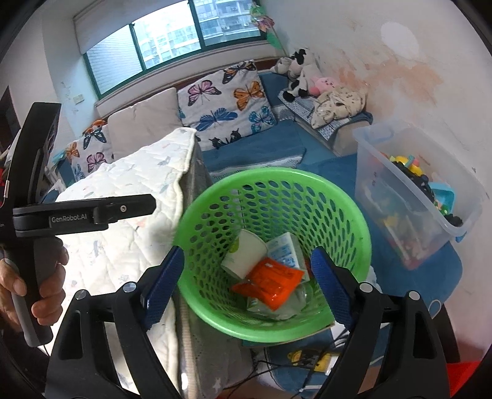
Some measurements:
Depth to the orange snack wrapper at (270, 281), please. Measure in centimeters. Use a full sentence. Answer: Looking through the camera, the orange snack wrapper at (270, 281) is about 30.9 cm away.
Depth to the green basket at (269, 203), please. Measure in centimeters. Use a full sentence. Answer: Looking through the camera, the green basket at (269, 203) is about 36.3 cm away.
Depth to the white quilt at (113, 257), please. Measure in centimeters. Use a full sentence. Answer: Looking through the camera, the white quilt at (113, 257) is about 25.8 cm away.
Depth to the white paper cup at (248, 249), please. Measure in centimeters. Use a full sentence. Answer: Looking through the camera, the white paper cup at (248, 249) is about 34.9 cm away.
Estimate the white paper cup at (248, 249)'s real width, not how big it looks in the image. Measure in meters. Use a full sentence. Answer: Side to side, the width of the white paper cup at (248, 249) is about 0.060 m.
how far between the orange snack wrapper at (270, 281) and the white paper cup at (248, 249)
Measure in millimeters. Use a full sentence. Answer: From the orange snack wrapper at (270, 281) to the white paper cup at (248, 249) it is 74 mm.
